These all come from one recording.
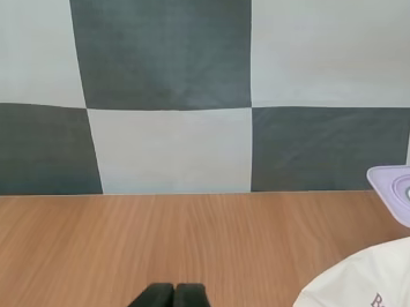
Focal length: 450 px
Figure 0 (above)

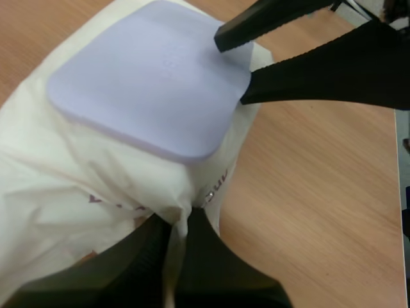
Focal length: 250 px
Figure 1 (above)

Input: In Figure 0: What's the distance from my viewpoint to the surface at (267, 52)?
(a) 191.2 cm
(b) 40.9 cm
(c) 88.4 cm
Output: b
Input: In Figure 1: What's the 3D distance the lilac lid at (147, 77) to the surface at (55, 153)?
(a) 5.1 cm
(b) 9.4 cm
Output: a
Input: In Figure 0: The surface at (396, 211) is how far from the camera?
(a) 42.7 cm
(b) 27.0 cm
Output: b
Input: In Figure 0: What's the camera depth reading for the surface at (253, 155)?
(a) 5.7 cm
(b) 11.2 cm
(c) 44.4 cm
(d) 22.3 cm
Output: c
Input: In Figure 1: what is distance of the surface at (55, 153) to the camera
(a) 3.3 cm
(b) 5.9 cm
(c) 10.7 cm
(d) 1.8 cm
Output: c
